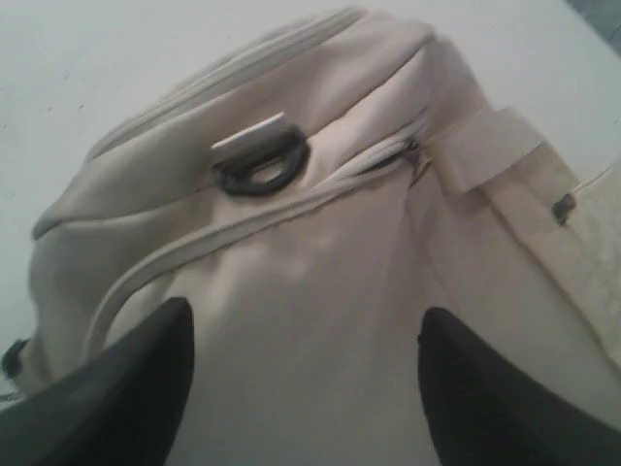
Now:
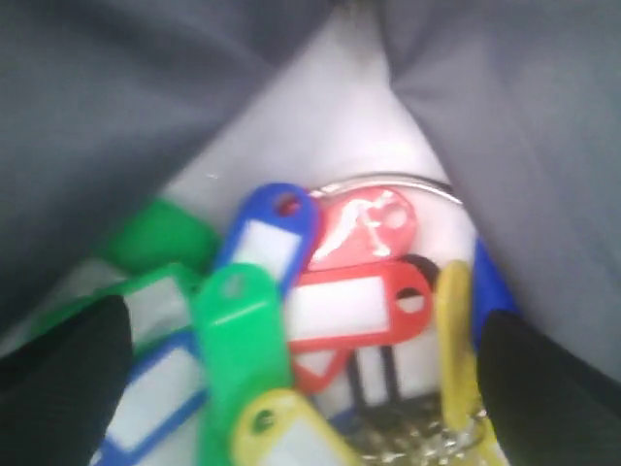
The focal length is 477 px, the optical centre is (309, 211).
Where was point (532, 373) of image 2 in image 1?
on the gripper
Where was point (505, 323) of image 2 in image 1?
on the gripper
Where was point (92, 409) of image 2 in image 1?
on the gripper
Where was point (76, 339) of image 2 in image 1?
on the gripper
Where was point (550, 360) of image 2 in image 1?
on the gripper
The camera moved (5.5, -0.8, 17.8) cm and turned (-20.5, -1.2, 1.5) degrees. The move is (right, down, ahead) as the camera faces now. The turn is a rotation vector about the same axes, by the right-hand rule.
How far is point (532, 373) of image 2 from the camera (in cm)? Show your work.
Same point in image 1: it moves with the camera, so can't triangulate
Estimated depth ≈ 9.7 cm
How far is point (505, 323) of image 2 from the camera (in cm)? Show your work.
Same point in image 1: it moves with the camera, so can't triangulate
Estimated depth ≈ 10.9 cm
